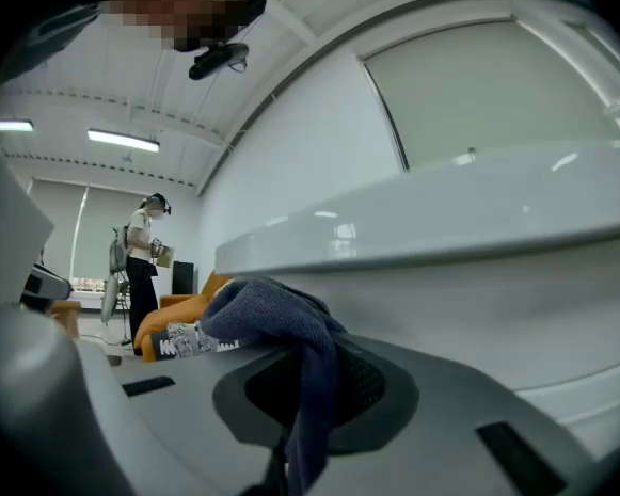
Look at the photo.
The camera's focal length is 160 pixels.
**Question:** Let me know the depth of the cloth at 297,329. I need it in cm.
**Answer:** 8.9 centimetres

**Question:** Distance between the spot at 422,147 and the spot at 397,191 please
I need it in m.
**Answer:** 0.892 metres

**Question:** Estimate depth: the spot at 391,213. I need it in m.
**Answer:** 0.082 metres

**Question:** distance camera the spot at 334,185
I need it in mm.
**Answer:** 758 millimetres

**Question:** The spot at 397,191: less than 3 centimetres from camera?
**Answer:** no

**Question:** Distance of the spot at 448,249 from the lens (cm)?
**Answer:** 6.1 centimetres

